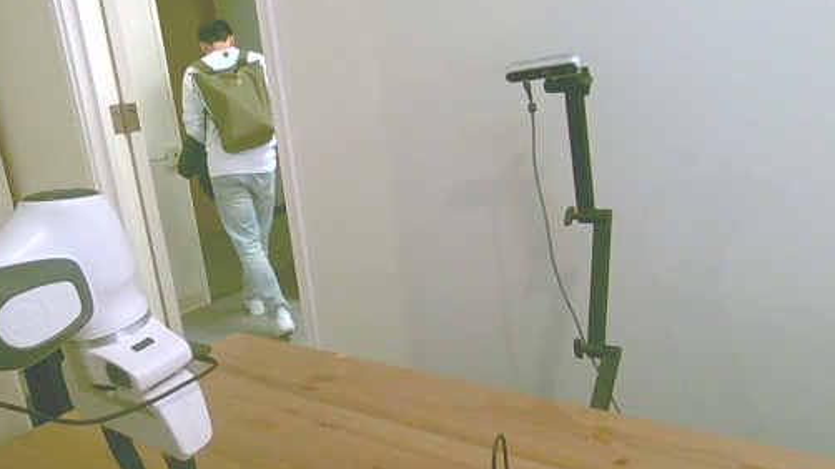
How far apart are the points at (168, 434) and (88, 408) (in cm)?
14.4
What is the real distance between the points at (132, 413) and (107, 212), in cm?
19.8
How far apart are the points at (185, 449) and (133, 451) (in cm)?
15.2
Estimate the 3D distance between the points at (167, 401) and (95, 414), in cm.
15.3
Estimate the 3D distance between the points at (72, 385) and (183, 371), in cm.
17.1
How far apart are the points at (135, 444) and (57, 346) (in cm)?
21.6
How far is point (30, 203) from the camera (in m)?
0.560
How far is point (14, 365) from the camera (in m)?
0.522
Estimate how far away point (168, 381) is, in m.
0.592
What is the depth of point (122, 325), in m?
0.598
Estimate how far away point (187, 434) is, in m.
0.592
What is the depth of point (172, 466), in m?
0.635
